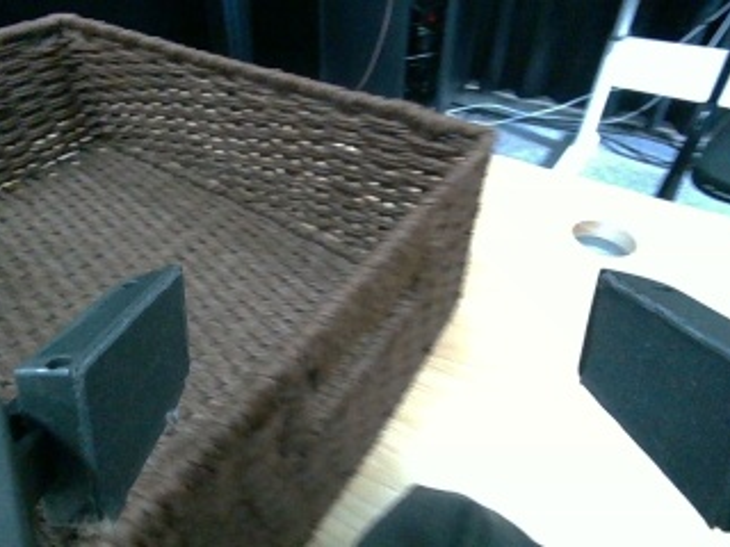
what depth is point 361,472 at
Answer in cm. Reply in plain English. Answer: It's about 24.1 cm away.
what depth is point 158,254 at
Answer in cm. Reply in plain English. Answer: It's about 35.0 cm away.
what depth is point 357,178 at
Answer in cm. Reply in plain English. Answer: It's about 32.8 cm away.
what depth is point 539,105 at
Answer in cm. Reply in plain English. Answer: It's about 205.7 cm away.
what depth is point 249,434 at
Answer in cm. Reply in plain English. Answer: It's about 13.1 cm away.
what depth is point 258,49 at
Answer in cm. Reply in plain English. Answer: It's about 150.8 cm away.
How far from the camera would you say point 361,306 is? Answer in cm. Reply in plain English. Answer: It's about 16.9 cm away.
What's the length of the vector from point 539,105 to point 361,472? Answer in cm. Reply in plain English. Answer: ~210.0 cm
